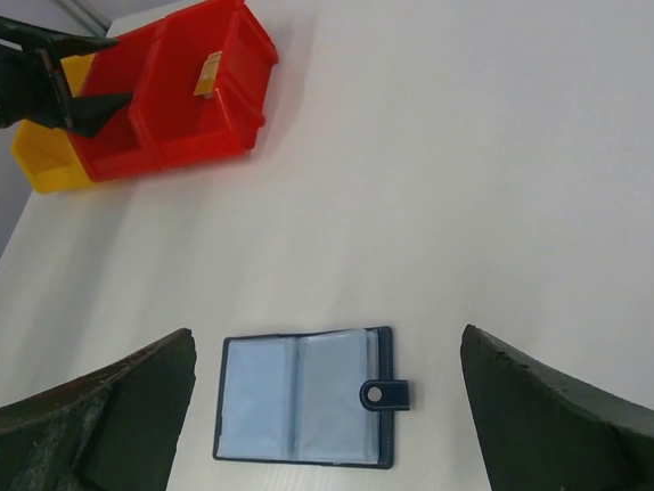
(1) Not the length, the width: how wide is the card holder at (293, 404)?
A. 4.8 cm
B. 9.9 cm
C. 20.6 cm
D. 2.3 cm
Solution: B.
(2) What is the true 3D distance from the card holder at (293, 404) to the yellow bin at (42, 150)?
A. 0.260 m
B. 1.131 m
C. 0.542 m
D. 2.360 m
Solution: C.
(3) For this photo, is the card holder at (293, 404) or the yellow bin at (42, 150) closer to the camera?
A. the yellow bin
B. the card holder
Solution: B.
